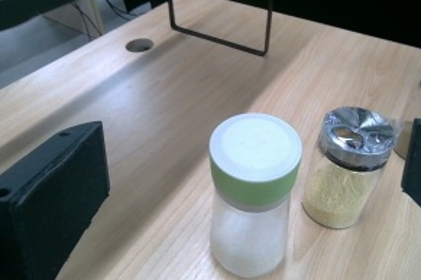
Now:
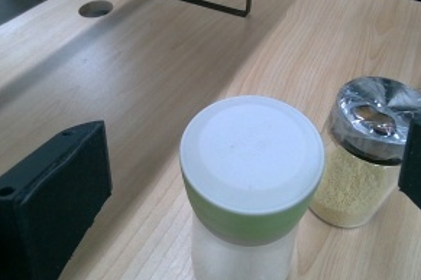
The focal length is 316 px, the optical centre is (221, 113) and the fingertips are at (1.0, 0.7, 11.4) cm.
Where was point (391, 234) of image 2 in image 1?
[372, 236]
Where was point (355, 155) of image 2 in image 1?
[335, 164]
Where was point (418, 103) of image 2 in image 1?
[382, 126]
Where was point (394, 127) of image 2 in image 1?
[362, 142]
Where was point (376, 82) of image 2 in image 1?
[353, 111]
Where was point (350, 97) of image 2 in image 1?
[332, 120]
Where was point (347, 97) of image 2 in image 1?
[330, 120]
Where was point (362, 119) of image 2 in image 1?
[339, 136]
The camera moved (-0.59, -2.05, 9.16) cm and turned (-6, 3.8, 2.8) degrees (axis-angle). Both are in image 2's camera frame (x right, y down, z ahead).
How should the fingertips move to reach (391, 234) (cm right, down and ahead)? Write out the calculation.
Match in image 1: (372, 236)
Lens distortion: small
Corrected for the turn = (372, 236) rotated by (6, -3.8, -2.8) degrees = (347, 190)
Parallax in x = 347 − 391 = -44 px
Pixels from centre = 347 − 221 = 126 px
Depth = (focal length × move right − pixels from centre × move ahead) ÷ parallax = (316 × (-0.59) − 126 × 9.16) ÷ (-44) = (-186.44 − 1154.16) ÷ (-44) = -1340.6 ÷ (-44) = 30.5 cm
Right of the camera ≈ 16.5 cm
Down from the camera ≈ 11.9 cm
From the fingertips = (right, down, depth) − fingertips = (16.5, 11.9, 30.5) − (1.0, 0.7, 11.4) = (15.5, 11.2, 19.1) cm
Would the fingertips close on that exact spot? no
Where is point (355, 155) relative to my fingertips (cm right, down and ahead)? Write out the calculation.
Match in image 1: (335, 164)
Lens distortion: small
Corrected for the turn = (335, 164) rotated by (6, -3.8, -2.8) degrees = (312, 125)
Parallax in x = 312 − 355 = -43 px
Pixels from centre = 312 − 221 = 91 px
Depth = (focal length × move right − pixels from centre × move ahead) ÷ parallax = (316 × (-0.59) − 91 × 9.16) ÷ (-43) = (-186.44 − 833.56) ÷ (-43) = -1020 ÷ (-43) = 23.7 cm
Right of the camera = (x − centre x) × depth ÷ focal length = (355 − 221) × 23.7 ÷ 316 = 10.0 cm
Down from the camera = (y − centre y) × depth ÷ focal length = (155 − 113) × 23.7 ÷ 316 = 3.1 cm
From the fingertips = (right, down, depth) − fingertips = (10.0, 3.1, 23.7) − (1.0, 0.7, 11.4) = (9.0, 2.4, 12.3) cm
Would the fingertips close on that exact spot? no
